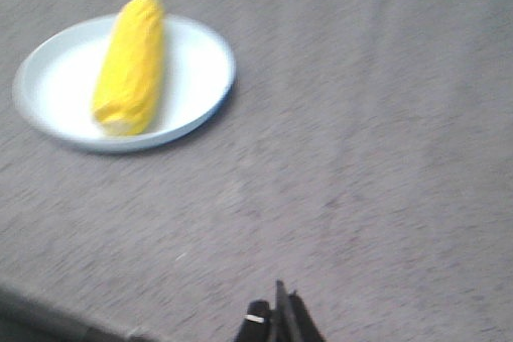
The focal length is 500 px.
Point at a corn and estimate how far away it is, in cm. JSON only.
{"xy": [127, 89], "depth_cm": 38.9}
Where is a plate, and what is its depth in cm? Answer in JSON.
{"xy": [55, 79], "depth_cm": 45.8}
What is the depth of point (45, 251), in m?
0.341
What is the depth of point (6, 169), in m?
0.388
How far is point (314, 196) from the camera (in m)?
0.386
